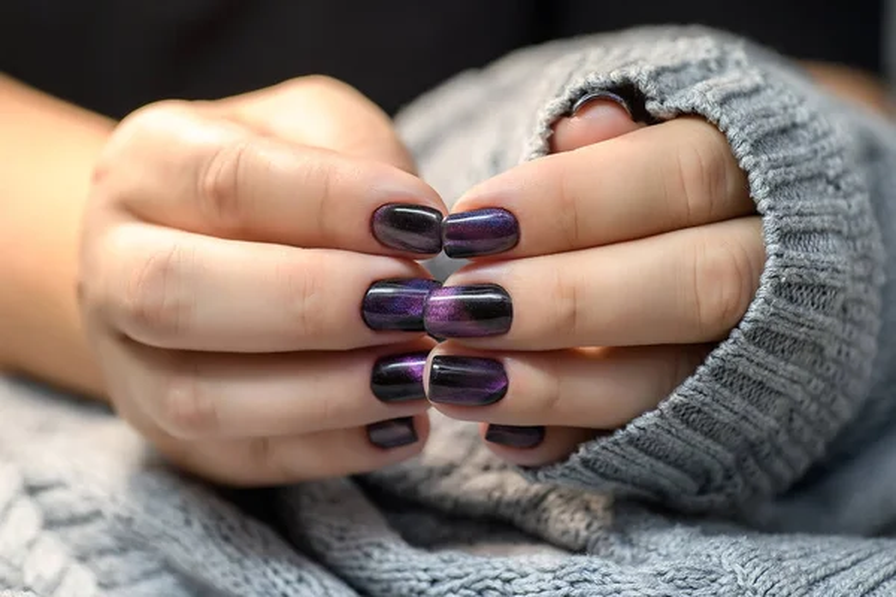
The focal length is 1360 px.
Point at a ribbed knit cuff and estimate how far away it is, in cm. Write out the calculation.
Position in the image: (793, 297)
Edge pixels: (730, 38), (753, 499)
Size in pixels = sqrt((753 - 730)^2 + (499 - 38)^2) = 462 px
True size ≈ 9.3 cm
Distance = focal length * true size / size in pixels = 1360 * 9.3 / 462 = 27.4 cm
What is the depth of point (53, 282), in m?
0.338
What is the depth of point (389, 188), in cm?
26.7
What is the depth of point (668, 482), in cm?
28.1
